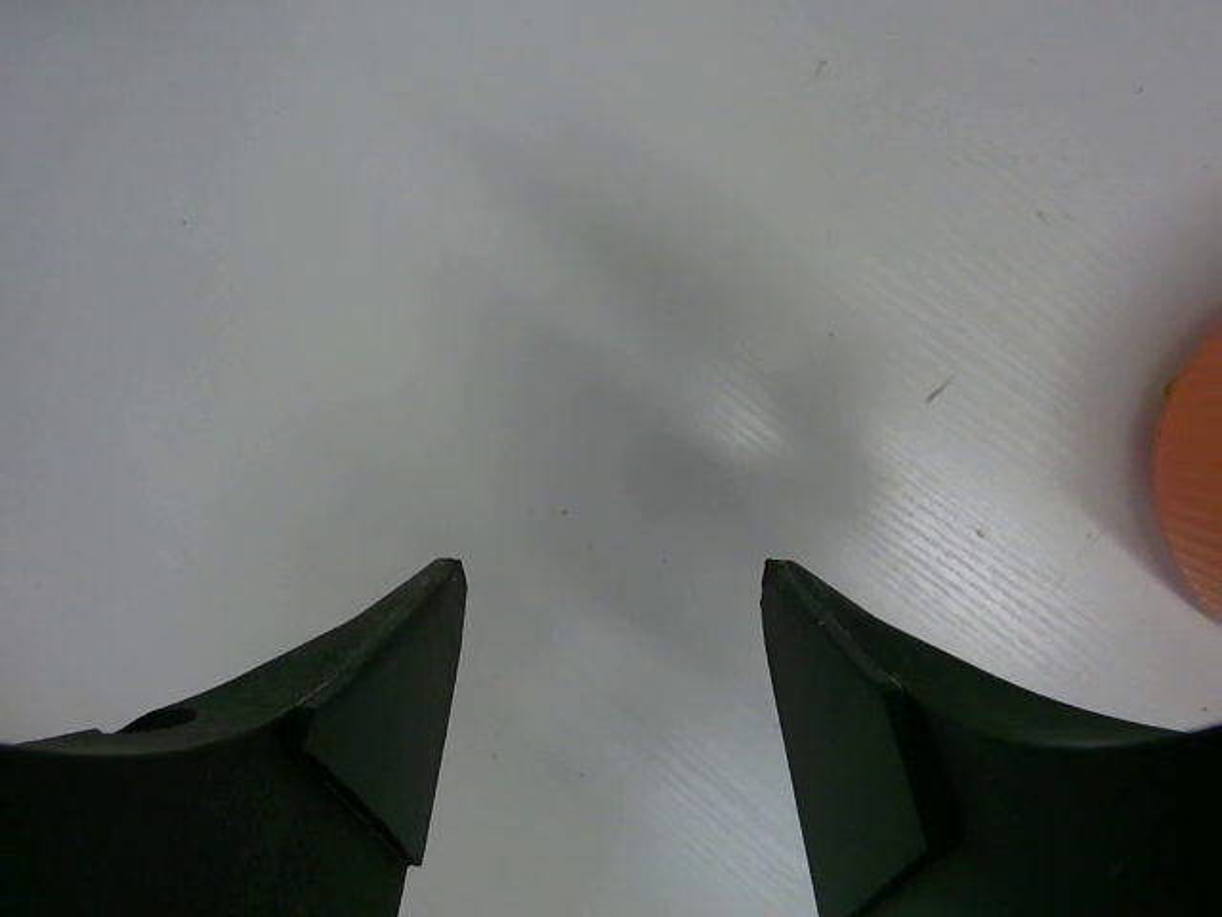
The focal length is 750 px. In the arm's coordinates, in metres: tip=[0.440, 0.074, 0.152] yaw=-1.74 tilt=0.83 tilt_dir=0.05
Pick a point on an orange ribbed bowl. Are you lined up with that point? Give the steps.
Orange ribbed bowl: at (1190, 434)
Going straight down, the gripper lands at: (706, 499)
Offset right in the image ≈ 0.158 m
Offset up in the image ≈ 0.026 m
Image right, in the arm's axes = (cos(yaw), sin(yaw)) = (cos(-1.74), sin(-1.74)) = (-0.168, -0.986)
Image up, in the arm's axes = (-sin(yaw), cos(yaw)) = (0.986, -0.168)
Move = offset right × image right + offset up × image up = 0.158 × (-0.168, -0.986) + 0.026 × (0.986, -0.168) = (-0.001, -0.160) m
New position = tip + move = (0.440, 0.074) + (-0.001, -0.160) = (0.439, -0.086) m
Length of the move = √((-0.001)² + (-0.160)²) = 0.160 m
Lined up (within 0.02 m)? 0.160 ≥ 0.02, so no
